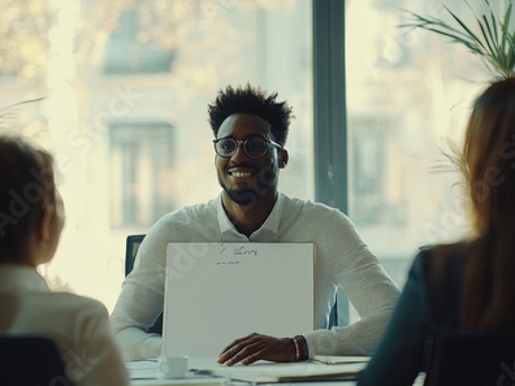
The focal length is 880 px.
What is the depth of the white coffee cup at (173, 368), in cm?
209.8
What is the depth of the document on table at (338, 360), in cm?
236.7
